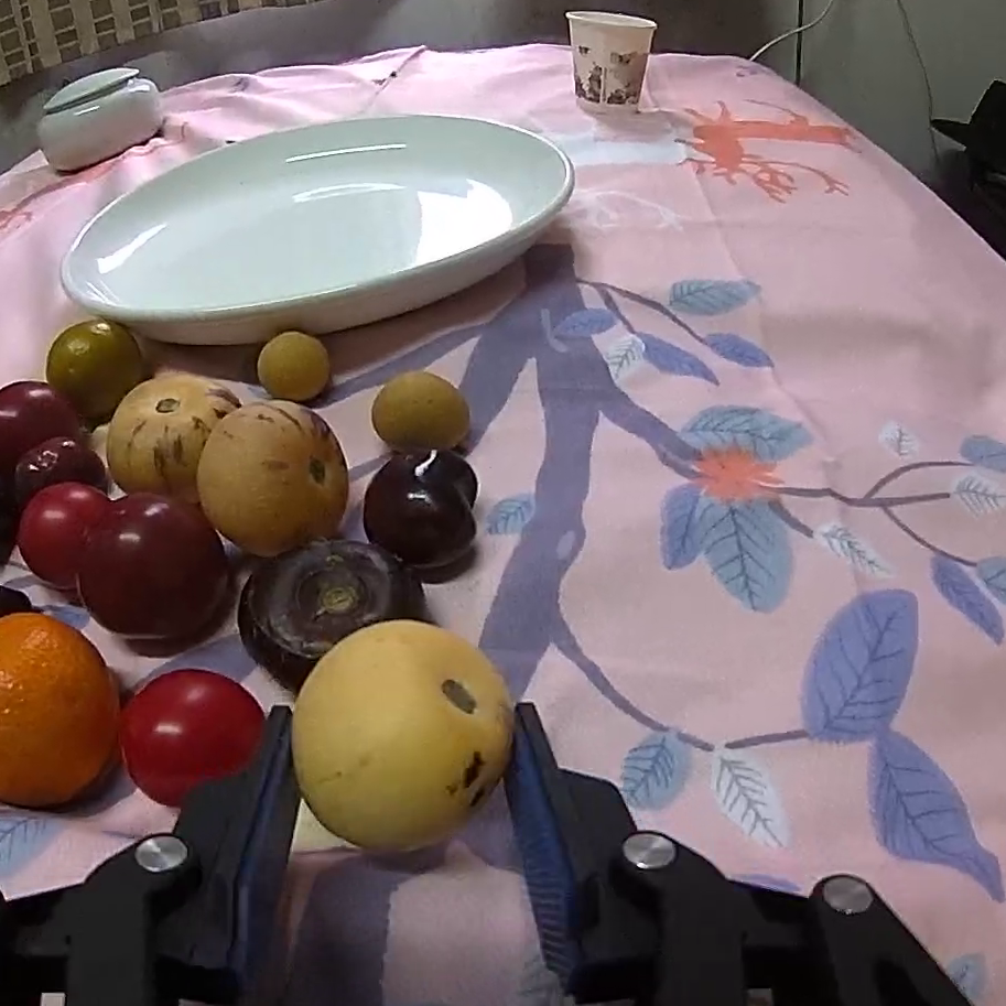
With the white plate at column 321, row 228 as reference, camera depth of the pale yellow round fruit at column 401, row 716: closer.
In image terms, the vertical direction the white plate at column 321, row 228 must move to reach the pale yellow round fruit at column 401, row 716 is down.
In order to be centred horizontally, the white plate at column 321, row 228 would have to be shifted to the right.
